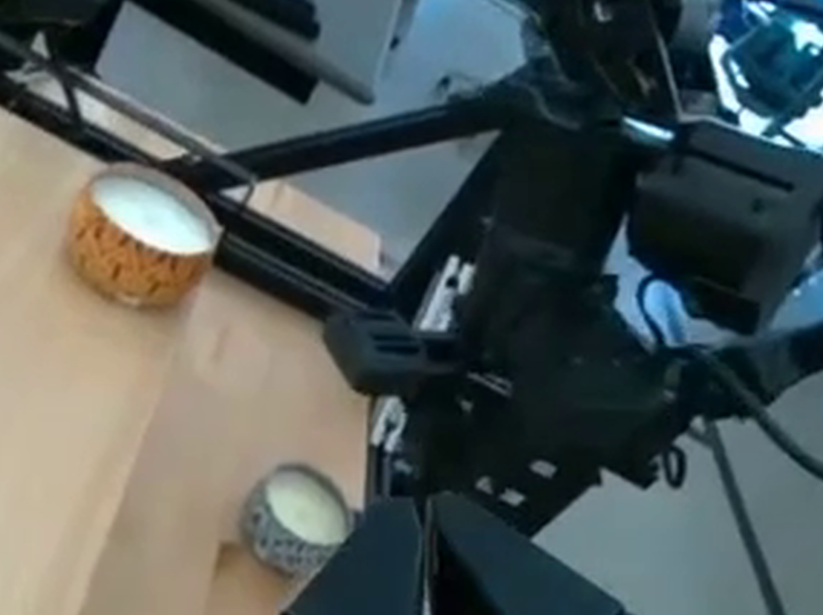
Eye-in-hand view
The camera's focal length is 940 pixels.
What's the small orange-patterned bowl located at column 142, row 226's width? Approximately 6.1 cm
